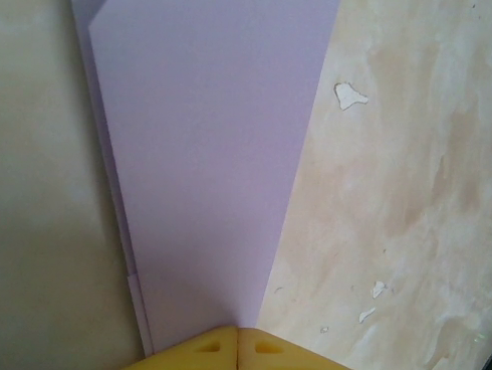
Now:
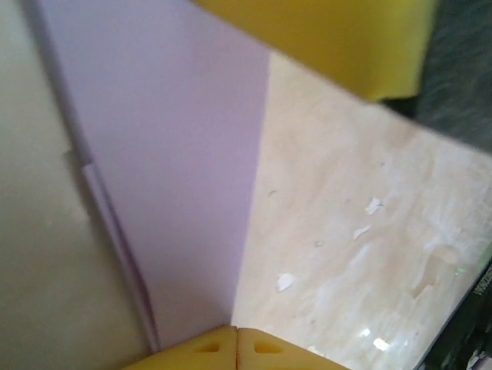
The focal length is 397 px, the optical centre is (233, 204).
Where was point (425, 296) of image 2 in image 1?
[440, 369]
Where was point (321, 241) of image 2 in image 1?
[327, 327]
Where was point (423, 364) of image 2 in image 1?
out of view
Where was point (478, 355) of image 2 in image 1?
out of view
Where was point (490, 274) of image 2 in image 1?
out of view
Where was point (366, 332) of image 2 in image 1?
out of view
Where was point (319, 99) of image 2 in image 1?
[320, 204]
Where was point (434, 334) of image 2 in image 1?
out of view
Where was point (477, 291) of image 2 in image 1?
out of view
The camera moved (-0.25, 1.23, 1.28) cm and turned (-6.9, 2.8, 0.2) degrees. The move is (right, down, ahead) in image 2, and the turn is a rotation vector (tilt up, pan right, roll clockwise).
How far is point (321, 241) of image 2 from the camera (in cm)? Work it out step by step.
Match in image 1: (327, 327)
Lens distortion: small
Without the rotation = (327, 327) rotated by (6.9, -2.8, -0.2) degrees = (305, 275)
Parallax in y = 275 - 241 = 34 px
Pixels from centre = 275 - 204 = 71 px
Depth = (focal length * move down - pixels from centre * move ahead) / parallax = (397 * 1.23 - 71 * 1.28) / 34 = (488.31 - 90.88) / 34 = 397.43 / 34 = 11.7 cm
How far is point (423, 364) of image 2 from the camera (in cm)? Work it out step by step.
Match in image 1: out of view, so can't triangulate
Estimated depth ~ 25.5 cm
